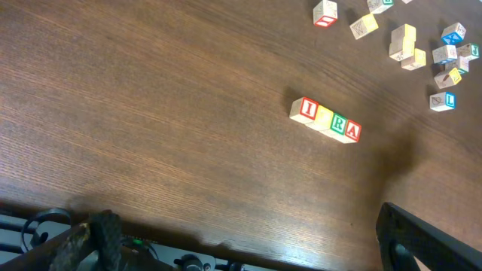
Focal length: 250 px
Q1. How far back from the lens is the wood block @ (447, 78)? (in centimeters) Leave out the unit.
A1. 52.4

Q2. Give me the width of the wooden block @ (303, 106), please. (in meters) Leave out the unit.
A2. 0.039

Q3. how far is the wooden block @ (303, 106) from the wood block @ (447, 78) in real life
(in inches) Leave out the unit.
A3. 15.2

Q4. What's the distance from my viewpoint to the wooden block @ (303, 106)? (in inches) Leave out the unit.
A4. 14.9

